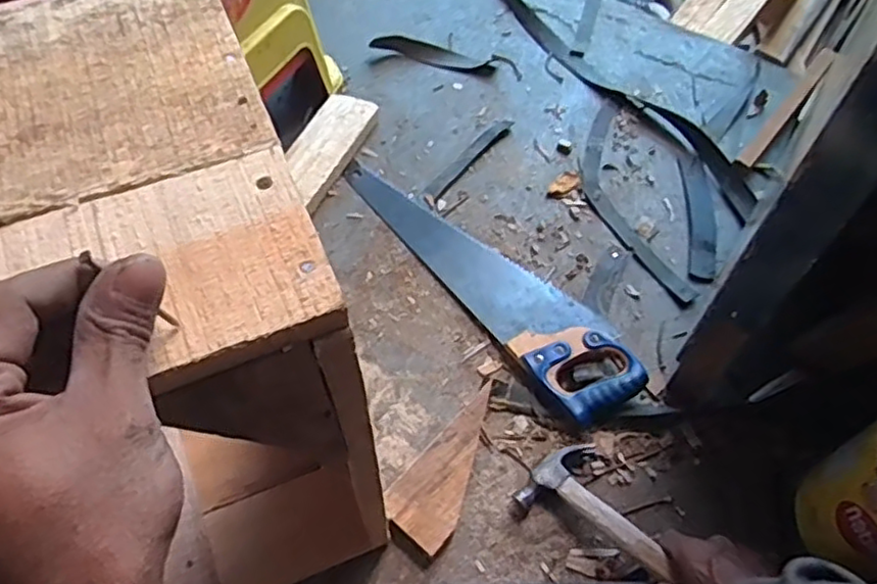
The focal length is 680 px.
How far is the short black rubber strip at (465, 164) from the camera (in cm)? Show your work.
Opposite edges: (425, 199), (508, 121)
Real span ≈ 16.1 cm
Apparent span = √((508 - 425)² + (199 - 121)²) = 114 px
Distance = focal length × real span / apparent span = 680 × 16.1 / 114 = 96.0 cm
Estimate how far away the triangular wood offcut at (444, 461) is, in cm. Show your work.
Opposite edges: (492, 381), (383, 501)
Real span ≈ 17.4 cm
Apparent span = √((492 - 383)² + (501 - 381)²) = 162 px
Distance = focal length × real span / apparent span = 680 × 17.4 / 162 = 73.0 cm
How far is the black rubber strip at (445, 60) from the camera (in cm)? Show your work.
Opposite edges: (368, 43), (521, 73)
Real span ≈ 24.5 cm
Apparent span = √((521 - 368)² + (73 - 43)²) = 156 px
Distance = focal length × real span / apparent span = 680 × 24.5 / 156 = 106.8 cm
